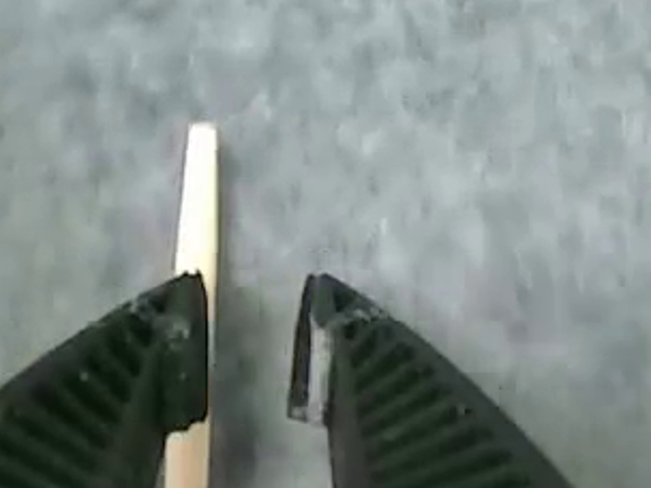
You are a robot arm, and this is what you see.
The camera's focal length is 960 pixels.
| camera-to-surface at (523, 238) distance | 138mm |
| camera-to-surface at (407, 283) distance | 134mm |
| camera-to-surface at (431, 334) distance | 135mm |
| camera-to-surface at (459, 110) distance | 136mm |
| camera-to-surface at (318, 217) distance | 132mm |
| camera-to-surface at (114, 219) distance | 127mm |
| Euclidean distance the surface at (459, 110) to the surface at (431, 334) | 32mm |
